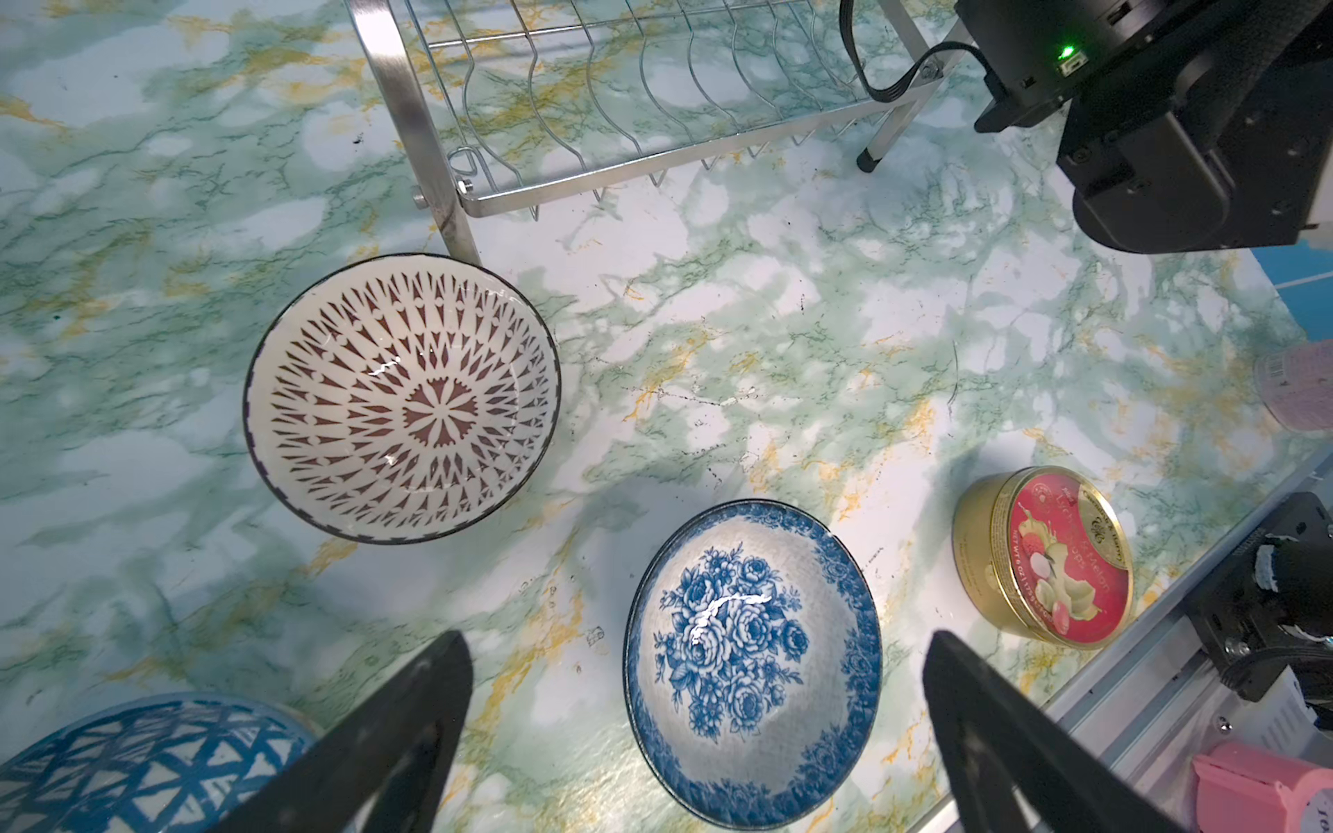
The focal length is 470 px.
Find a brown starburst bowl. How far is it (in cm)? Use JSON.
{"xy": [400, 409], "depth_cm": 22.8}
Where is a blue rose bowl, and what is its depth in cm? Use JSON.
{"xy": [752, 637], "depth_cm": 24.8}
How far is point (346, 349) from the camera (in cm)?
21.2
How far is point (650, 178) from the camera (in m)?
0.320
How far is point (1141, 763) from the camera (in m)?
0.301
